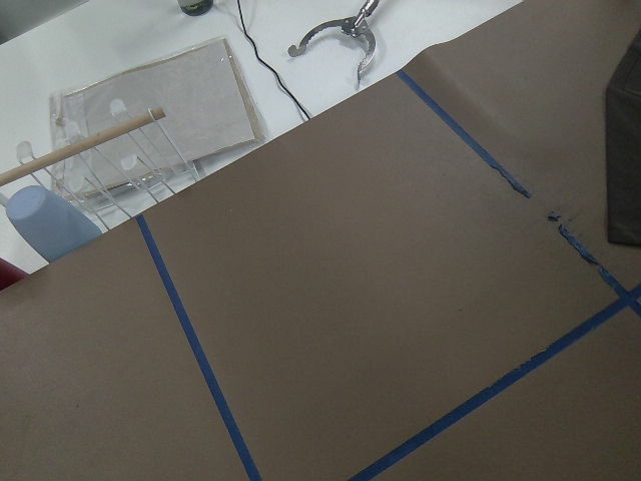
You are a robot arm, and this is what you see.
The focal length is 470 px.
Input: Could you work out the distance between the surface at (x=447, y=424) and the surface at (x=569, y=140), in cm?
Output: Around 36.2 centimetres
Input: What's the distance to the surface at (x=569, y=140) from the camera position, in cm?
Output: Around 55.5 centimetres
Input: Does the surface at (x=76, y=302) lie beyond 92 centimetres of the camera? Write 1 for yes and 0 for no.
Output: 0
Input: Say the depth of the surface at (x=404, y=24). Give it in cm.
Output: Around 83.8 centimetres
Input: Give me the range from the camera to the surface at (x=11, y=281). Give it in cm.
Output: Around 60.9 centimetres
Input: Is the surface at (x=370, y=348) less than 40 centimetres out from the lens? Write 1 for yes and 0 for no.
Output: 0
